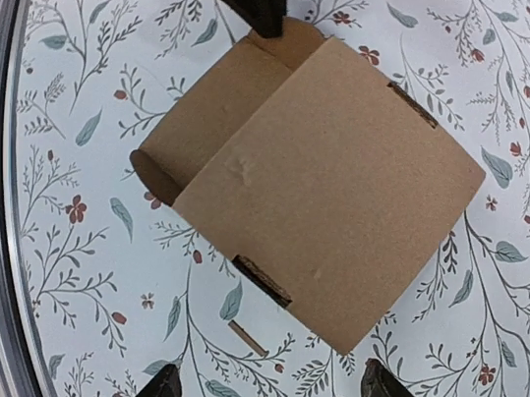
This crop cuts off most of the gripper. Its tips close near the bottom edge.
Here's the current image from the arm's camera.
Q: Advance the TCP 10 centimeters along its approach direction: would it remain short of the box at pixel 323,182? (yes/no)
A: no
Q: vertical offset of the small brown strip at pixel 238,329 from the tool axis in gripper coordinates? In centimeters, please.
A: 6.4 centimeters down
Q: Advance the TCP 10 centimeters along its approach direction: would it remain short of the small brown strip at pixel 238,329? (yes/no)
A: no
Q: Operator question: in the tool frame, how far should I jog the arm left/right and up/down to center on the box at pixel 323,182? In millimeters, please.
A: 21 millimeters to the right, 42 millimeters up
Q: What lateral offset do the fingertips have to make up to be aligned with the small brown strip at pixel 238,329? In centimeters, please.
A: 1.8 centimeters to the left
